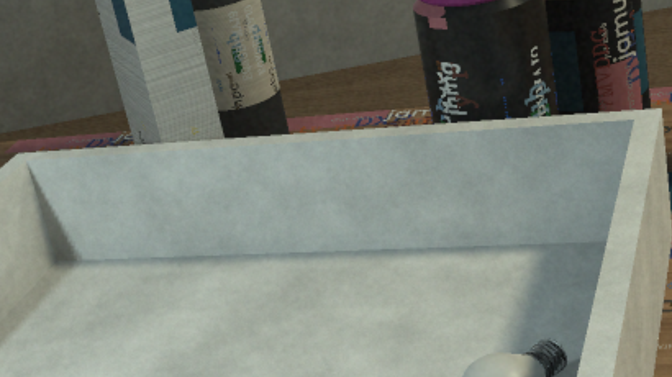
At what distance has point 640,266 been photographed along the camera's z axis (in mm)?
577

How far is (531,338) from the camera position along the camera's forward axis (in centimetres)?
65.2

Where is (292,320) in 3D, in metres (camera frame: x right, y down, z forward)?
(-0.024, 0.072, 0.715)

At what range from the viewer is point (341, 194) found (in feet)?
2.507

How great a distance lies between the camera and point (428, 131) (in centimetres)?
73.3

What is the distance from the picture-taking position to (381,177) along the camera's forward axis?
75.2cm

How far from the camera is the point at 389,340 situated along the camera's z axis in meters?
0.676

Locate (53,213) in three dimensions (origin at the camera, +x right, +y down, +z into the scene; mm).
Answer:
(-181, 16, 830)

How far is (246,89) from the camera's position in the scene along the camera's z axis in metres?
0.933

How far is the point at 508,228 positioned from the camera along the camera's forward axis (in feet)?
2.438

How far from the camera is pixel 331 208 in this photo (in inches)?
30.33
